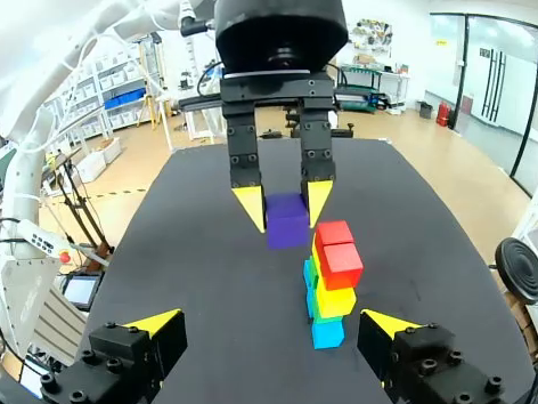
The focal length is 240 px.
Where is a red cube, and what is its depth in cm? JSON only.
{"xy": [340, 259], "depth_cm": 20.4}
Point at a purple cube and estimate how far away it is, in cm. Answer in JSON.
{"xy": [287, 215], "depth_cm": 17.3}
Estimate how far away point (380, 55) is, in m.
3.442
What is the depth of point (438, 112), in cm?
348.5
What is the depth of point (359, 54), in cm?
340.3
